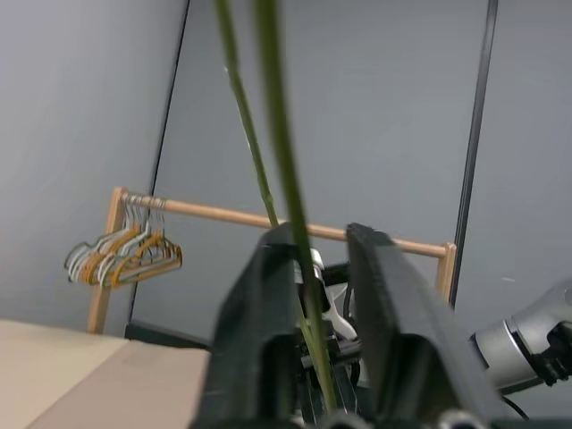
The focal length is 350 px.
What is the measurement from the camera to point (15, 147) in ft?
2.674

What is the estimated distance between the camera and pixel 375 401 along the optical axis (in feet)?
0.238

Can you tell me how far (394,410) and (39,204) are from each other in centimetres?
107.3

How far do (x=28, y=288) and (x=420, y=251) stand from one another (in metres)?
1.008

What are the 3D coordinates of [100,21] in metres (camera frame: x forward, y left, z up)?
(1.037, 0.558, 0.574)

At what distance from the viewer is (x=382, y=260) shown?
78 mm

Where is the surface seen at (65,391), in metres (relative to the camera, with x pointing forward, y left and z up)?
(0.516, 0.330, -0.266)

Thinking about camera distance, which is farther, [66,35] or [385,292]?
[66,35]

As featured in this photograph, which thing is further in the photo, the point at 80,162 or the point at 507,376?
the point at 80,162

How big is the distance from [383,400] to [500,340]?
1.219 feet

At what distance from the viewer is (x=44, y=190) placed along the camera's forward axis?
0.914 metres

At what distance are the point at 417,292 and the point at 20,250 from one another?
105.5 centimetres

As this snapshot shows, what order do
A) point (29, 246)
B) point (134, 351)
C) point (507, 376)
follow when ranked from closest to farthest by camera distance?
point (507, 376) < point (134, 351) < point (29, 246)

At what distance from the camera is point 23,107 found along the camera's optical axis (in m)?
0.826

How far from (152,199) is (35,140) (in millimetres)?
372

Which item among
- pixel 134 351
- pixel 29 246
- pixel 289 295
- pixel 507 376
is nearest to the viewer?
pixel 289 295

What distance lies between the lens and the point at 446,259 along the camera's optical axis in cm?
83.7

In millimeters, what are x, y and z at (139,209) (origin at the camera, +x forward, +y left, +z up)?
(797, 335, 10)

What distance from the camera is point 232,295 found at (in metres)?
0.074

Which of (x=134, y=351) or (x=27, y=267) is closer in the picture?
(x=134, y=351)

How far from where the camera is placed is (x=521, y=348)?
1.148ft

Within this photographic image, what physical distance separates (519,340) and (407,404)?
0.371 meters

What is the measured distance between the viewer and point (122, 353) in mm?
675
